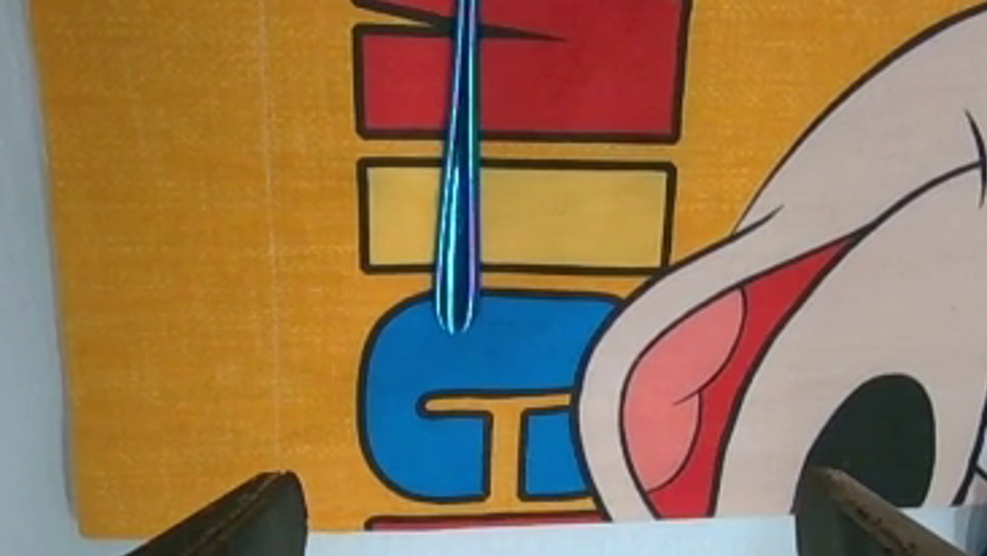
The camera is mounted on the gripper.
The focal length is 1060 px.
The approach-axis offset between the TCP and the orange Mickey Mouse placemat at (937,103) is 0.131 metres.
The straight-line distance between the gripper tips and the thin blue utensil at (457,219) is 0.112 metres.
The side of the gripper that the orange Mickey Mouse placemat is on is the right.
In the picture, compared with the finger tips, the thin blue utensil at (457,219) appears higher.
